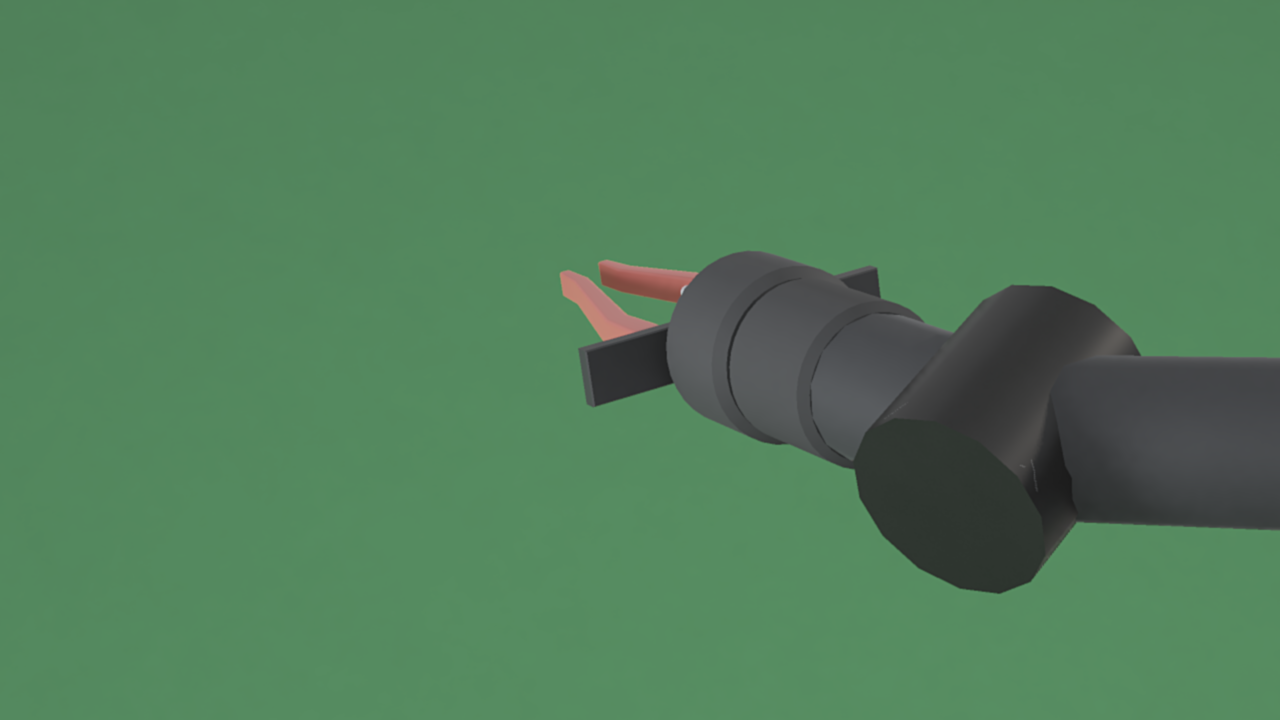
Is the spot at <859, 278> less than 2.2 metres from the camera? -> yes
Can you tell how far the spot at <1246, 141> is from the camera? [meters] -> roughly 3.11 metres
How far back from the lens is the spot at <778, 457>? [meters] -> roughly 2.73 metres
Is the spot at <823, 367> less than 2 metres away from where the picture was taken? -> yes
